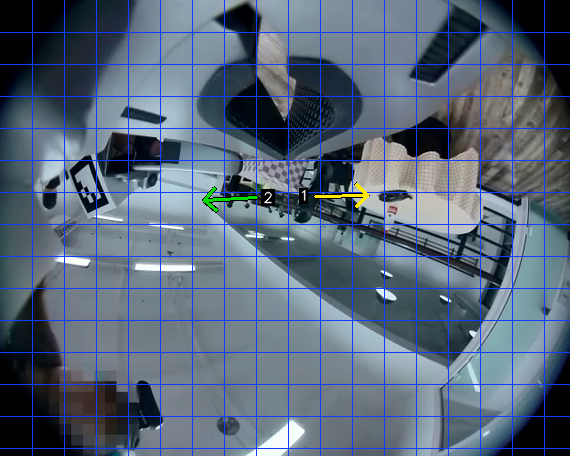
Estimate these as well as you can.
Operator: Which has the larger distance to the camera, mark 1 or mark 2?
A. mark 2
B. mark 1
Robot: A.
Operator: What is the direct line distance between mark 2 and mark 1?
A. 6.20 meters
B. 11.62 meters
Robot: A.
